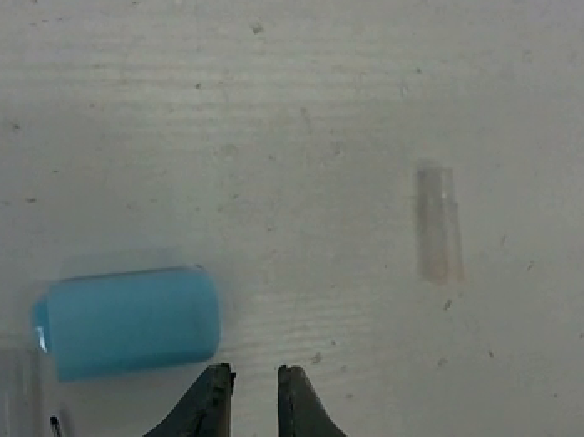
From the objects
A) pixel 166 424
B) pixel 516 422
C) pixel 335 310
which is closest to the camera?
pixel 166 424

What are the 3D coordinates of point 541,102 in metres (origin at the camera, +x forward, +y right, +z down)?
(0.200, 0.076, -0.035)

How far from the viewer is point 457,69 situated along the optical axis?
190mm

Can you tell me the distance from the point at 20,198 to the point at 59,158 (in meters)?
0.013

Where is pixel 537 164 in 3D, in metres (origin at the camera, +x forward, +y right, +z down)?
(0.202, 0.076, -0.016)

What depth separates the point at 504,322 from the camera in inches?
8.06

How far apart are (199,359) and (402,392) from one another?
68 millimetres

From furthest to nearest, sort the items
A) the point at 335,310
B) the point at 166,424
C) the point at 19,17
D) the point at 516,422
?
the point at 516,422 > the point at 335,310 > the point at 19,17 > the point at 166,424

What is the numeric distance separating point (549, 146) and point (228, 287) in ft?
0.356

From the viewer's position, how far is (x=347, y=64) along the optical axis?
18.0 centimetres

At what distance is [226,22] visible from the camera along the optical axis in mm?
169

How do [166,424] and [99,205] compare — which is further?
[99,205]

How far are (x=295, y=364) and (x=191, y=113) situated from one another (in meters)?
0.075

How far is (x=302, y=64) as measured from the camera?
6.95 inches

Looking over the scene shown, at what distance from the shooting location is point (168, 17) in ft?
0.541

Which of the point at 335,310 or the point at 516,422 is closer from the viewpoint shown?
the point at 335,310

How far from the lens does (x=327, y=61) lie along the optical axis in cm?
17.8

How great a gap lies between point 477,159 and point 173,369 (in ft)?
0.351

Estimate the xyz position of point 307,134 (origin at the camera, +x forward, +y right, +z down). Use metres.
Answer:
(0.179, 0.004, -0.022)

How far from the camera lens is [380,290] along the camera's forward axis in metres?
0.190

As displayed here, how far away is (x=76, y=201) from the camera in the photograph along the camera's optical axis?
0.163 metres

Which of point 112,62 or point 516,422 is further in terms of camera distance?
point 516,422

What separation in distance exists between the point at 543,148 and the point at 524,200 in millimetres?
17
